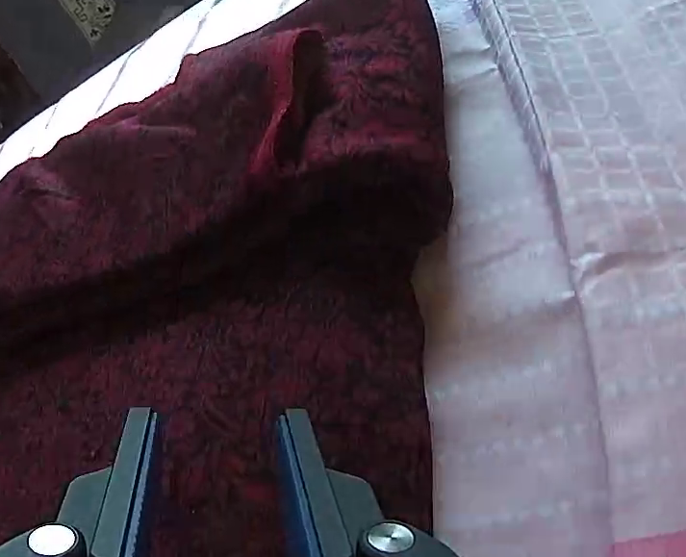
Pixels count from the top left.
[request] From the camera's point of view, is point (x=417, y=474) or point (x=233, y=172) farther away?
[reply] Point (x=233, y=172)
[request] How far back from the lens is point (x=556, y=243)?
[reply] ~18.0 centimetres
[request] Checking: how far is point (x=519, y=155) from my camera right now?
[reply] ~20.8 centimetres
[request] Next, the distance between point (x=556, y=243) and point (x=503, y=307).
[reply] ~2.7 centimetres
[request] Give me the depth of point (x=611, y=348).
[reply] ~13.8 centimetres
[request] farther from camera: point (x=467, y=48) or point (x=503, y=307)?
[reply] Point (x=467, y=48)
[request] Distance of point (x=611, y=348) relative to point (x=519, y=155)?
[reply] ~9.3 centimetres
